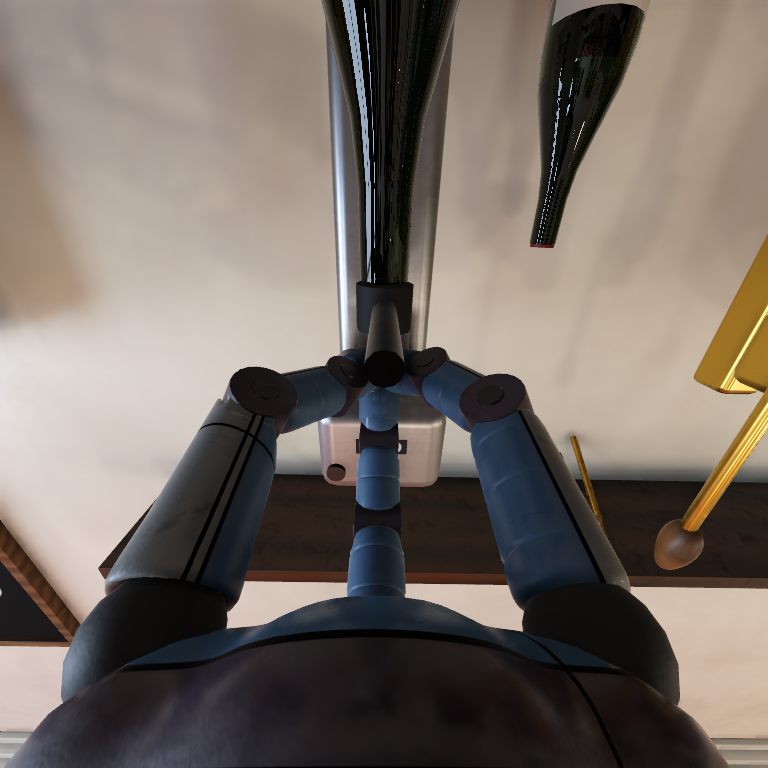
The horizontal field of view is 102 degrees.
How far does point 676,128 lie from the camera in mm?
418

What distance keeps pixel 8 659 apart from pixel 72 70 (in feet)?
5.809

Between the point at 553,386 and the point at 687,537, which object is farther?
the point at 553,386

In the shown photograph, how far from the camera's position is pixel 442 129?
20.9 centimetres

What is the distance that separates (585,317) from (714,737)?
87.71 inches

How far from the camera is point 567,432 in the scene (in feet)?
2.111

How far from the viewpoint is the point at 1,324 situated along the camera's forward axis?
541mm

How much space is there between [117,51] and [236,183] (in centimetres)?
18.2

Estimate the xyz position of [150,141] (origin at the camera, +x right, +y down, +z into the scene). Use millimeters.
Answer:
(-321, -333, 425)

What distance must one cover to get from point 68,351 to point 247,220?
16.70 inches

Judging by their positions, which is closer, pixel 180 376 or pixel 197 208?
pixel 197 208

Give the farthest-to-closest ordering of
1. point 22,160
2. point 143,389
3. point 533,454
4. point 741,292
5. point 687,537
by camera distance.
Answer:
point 143,389 → point 22,160 → point 687,537 → point 741,292 → point 533,454

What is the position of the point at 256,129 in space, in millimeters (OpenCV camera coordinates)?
(-173, -345, 419)

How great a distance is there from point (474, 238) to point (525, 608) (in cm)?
51.6

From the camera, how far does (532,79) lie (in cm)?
39.6

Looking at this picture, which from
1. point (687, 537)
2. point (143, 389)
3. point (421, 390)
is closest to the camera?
point (421, 390)

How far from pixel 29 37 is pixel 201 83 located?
0.204 meters

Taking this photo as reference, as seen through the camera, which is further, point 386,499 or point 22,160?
point 22,160

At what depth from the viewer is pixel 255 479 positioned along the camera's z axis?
63mm

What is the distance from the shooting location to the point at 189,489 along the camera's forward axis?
5.5cm

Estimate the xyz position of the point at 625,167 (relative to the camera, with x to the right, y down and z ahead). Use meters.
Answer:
(0.342, -0.307, 0.438)

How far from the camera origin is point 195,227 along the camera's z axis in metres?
0.472

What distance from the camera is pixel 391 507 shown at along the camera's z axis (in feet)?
0.387
